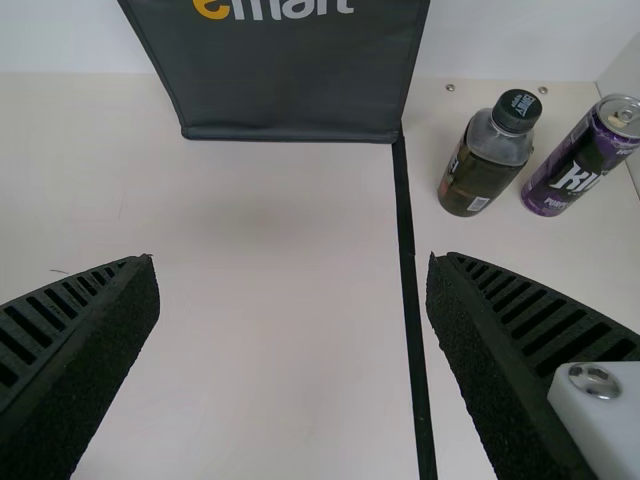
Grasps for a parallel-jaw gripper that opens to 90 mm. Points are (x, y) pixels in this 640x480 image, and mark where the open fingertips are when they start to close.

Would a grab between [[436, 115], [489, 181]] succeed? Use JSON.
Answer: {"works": false, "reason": "misses"}

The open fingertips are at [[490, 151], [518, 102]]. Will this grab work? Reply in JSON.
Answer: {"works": true}

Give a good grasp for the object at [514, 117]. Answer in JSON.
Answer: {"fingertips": [[470, 114], [541, 144]]}

